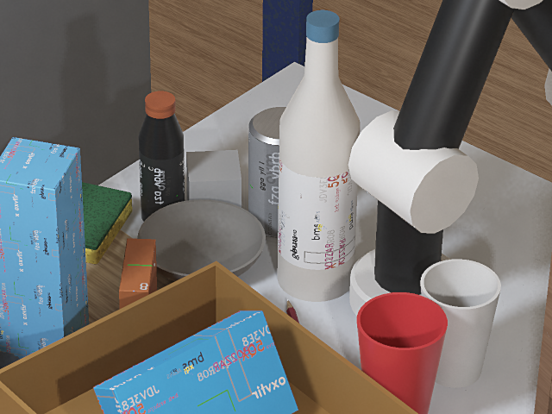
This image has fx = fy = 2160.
Prompt: How about the bottle at pixel (160, 154), does it exceed 0.02 metres across? Return a boolean.
Response: True

Prompt: The box at pixel (40, 246) and the cup at pixel (465, 316): distance?
Response: 0.4 metres

Prompt: Along the viewing direction, how far away is the cup at pixel (465, 316)?
Response: 1.9 metres

